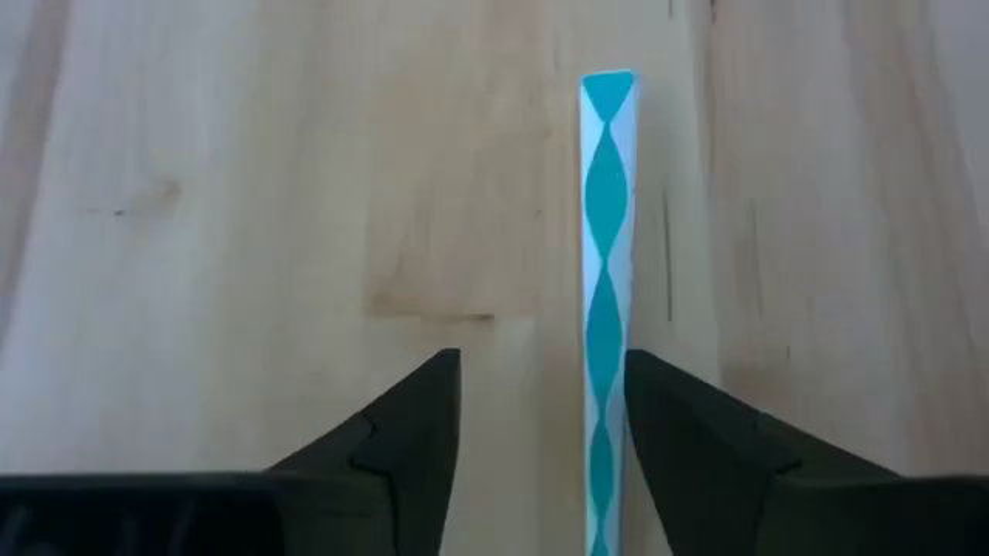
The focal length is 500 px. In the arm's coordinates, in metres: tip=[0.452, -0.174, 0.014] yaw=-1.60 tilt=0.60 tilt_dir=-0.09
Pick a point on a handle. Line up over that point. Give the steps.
Handle: pixel (608, 294)
Going straight down, the gripper lands at: (538, 374)
Offset right in the image ≈ 0.016 m
Offset up in the image ≈ 0.018 m
Image right, in the arm's axes = (cos(yaw), sin(yaw)) = (cos(-1.60), sin(-1.60)) = (-0.029, -1.000)
Image up, in the arm's axes = (-sin(yaw), cos(yaw)) = (1.000, -0.029)
Move = offset right × image right + offset up × image up = 0.016 × (-0.029, -1.000) + 0.018 × (1.000, -0.029) = (0.018, -0.017) m
Target = tip + move = (0.452, -0.174) + (0.018, -0.017) = (0.470, -0.191) m
Distance to move = √(0.018² + (-0.017)²) = 0.025 m
Lined up already (within 0.02 m)? 0.025 ≥ 0.02, so no
